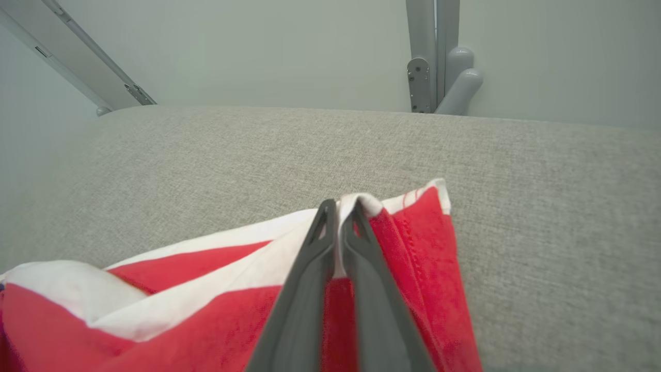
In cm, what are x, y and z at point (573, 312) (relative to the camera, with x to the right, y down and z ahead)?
(8.2, 4.3, 8.2)

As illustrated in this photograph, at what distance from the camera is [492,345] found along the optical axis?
84 mm

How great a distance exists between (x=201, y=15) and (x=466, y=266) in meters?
0.672

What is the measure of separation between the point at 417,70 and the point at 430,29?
68 millimetres

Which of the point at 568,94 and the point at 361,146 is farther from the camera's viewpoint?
the point at 568,94

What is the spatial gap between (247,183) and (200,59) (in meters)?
0.627

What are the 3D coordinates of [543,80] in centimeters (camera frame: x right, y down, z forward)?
(32.3, -15.7, 37.5)

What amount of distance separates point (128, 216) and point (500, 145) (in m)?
0.264

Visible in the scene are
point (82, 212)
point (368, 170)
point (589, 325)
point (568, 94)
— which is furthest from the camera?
point (568, 94)

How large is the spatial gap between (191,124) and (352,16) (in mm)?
317

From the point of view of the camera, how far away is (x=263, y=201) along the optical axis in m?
0.160

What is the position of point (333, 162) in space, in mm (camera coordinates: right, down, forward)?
(2, -14, 166)

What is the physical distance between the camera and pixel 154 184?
0.216 m

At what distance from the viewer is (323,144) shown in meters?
0.182

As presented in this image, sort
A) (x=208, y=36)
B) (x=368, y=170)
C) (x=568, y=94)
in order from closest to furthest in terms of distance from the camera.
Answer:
(x=368, y=170), (x=568, y=94), (x=208, y=36)

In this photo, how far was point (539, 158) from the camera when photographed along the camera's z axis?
12.7 centimetres

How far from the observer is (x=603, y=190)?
0.348 feet

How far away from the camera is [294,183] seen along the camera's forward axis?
0.533 ft

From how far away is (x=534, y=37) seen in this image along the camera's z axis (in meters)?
0.340

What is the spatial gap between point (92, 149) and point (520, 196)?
44.8cm

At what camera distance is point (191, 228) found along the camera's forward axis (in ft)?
0.538

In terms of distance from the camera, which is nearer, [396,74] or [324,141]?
[324,141]

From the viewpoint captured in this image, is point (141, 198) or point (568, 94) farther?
point (568, 94)
